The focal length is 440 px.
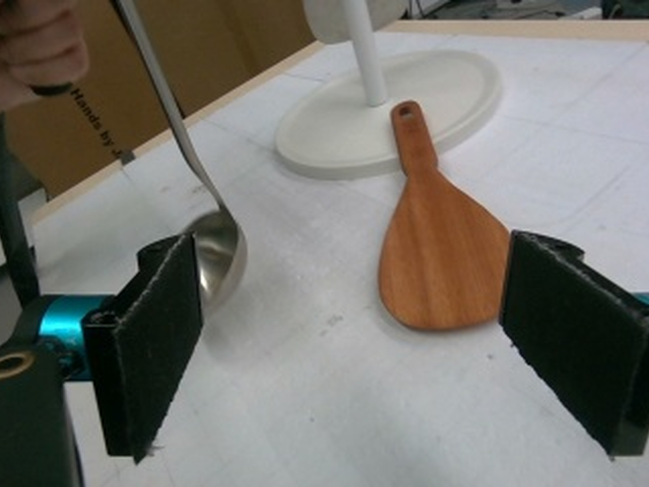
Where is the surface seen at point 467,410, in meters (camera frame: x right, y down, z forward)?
(0.059, 0.070, 0.186)

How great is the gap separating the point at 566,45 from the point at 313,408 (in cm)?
38.0

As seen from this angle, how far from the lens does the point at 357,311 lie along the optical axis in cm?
24.5

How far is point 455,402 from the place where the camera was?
19.0cm

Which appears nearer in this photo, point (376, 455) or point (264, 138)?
point (376, 455)

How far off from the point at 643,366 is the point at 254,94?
56.5cm

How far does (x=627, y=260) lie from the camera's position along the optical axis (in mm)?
215

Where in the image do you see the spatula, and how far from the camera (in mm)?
(443, 244), 248 mm

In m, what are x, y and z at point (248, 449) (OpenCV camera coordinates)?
(-0.036, 0.096, 0.204)

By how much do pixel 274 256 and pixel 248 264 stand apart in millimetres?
20

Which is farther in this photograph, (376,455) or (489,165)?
(489,165)

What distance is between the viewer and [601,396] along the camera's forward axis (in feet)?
0.242

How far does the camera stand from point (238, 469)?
0.651 feet

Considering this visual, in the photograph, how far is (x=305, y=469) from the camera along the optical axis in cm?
18.9

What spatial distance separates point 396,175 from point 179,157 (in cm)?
28.0

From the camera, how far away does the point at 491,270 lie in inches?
8.85

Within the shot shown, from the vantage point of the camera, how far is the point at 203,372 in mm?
248

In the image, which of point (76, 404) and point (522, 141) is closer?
point (76, 404)
